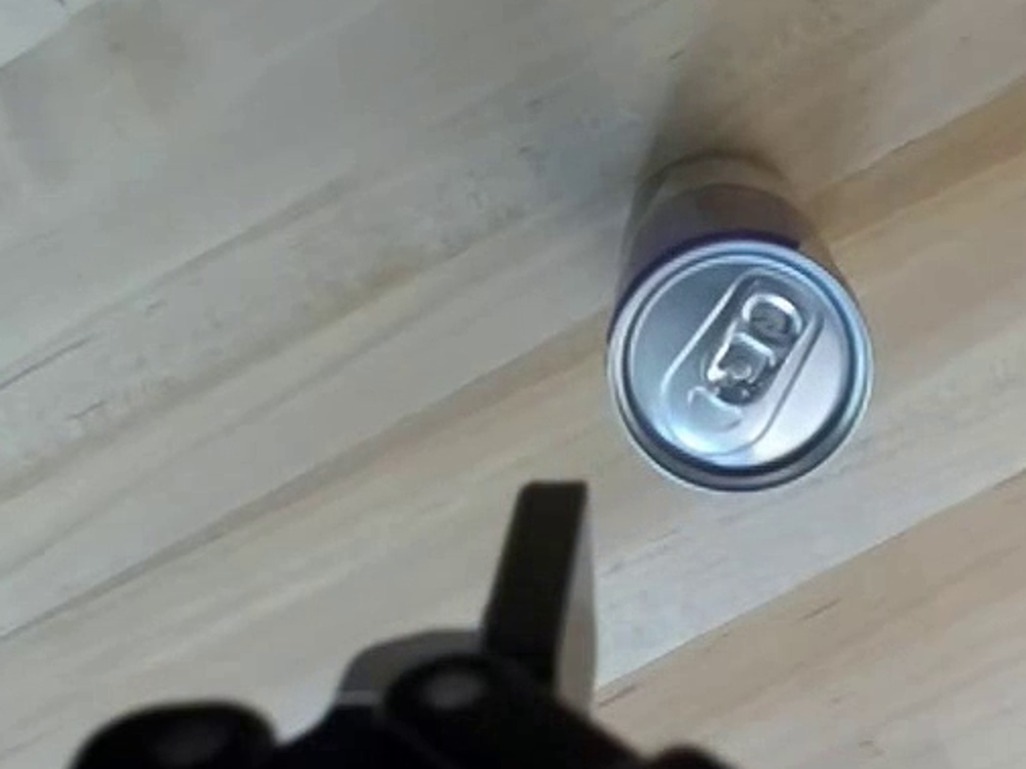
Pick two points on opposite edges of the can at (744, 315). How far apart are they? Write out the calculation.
Physical size ~ 4.8 cm
Opposite edges: (614, 397), (829, 262)
Apparent size = sqrt((829 - 614)**2 + (397 - 262)**2) = 254 px
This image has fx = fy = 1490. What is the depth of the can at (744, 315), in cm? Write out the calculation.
Depth = focal length * physical size / apparent size = 1490 * 4.8 / 254 = 28.2 cm
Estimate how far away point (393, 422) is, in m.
0.422
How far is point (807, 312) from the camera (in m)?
0.280
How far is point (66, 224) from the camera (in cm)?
40.6
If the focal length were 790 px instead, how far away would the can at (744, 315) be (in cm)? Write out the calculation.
Depth = focal length * physical size / apparent size = 790 * 4.8 / 254 = 14.9 cm
